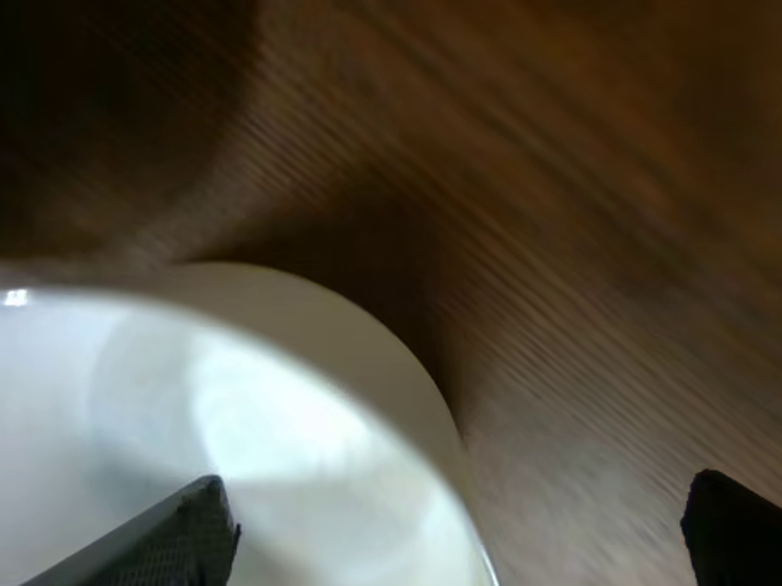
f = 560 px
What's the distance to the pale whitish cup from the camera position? Approx. 13.1 cm
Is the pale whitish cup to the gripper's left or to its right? Left
